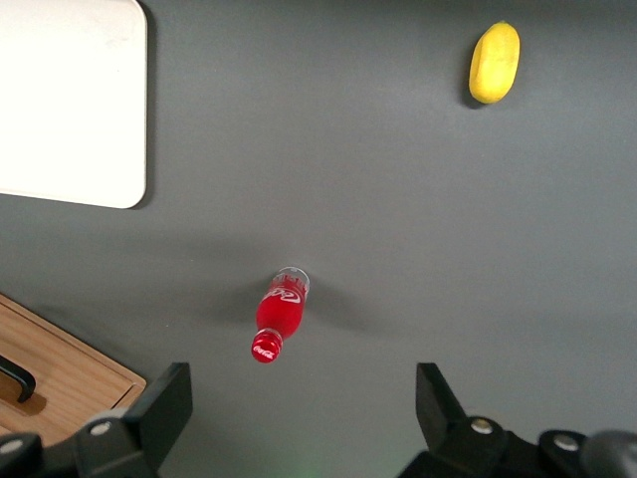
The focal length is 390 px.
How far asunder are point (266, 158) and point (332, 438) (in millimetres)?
454

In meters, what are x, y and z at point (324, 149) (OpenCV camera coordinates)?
(0.002, -0.119, 0.508)

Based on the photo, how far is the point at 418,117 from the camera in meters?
0.494

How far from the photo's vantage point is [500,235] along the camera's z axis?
528 millimetres

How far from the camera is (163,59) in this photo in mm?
488

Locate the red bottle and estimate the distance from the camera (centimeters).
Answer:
(277, 318), 41.4 centimeters

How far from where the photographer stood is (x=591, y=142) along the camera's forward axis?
0.495 m

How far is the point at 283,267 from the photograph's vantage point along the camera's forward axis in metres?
0.550

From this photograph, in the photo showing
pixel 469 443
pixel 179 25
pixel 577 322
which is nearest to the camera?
pixel 469 443

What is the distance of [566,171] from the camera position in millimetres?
504

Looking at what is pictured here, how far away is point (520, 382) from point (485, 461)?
0.594m

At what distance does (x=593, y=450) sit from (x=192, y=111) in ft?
1.717

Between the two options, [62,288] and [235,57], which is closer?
[235,57]

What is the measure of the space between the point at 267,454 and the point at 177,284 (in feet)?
1.058

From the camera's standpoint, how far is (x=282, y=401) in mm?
605

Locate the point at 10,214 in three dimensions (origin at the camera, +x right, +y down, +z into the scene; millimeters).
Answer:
(-449, -36, 545)

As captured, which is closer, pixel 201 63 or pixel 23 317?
pixel 201 63

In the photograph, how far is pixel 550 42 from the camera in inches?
18.41
